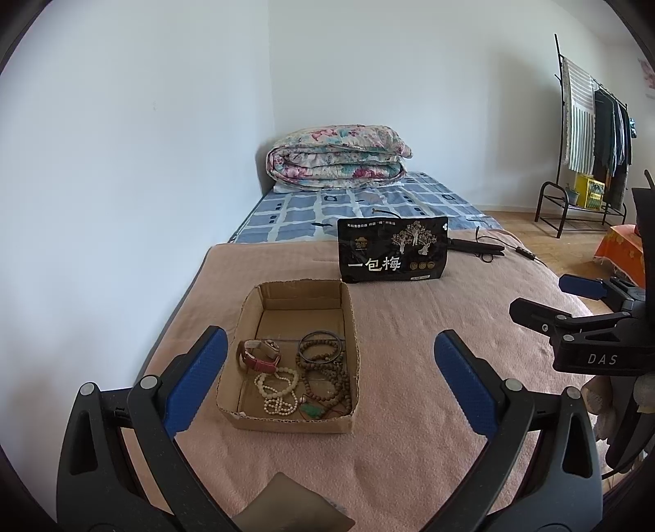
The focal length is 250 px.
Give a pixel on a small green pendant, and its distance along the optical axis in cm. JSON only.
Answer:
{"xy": [313, 410], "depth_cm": 28.7}

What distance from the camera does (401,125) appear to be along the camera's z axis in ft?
5.025

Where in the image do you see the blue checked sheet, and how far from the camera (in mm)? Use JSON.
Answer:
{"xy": [356, 205], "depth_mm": 1025}

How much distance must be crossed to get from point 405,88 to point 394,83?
91mm

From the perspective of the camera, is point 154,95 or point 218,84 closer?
point 154,95

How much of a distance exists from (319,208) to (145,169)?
71.6cm

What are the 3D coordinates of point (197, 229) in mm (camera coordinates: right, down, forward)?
(-354, -76, 617)

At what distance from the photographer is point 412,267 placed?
52.2 cm

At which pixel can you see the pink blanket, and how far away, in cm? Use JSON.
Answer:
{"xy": [409, 368], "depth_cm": 34.2}

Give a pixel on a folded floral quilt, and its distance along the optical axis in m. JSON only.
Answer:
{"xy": [338, 158], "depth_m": 1.205}

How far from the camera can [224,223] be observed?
79.7 centimetres

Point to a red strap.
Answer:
(260, 356)

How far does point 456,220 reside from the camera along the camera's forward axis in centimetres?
84.3

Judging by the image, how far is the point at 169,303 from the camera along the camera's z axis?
0.471m

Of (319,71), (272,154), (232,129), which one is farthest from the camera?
(319,71)

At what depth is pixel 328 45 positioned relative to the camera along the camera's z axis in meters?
1.238

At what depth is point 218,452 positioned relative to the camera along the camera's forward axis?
0.763 ft

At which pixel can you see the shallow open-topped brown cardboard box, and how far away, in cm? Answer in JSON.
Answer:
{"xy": [287, 422], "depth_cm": 22.7}

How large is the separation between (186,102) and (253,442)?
73.4cm

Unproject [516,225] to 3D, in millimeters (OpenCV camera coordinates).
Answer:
(1468, -251, 1557)

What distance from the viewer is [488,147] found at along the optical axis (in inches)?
61.69

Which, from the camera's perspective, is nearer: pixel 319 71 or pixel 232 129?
pixel 232 129

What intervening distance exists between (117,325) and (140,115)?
0.392m
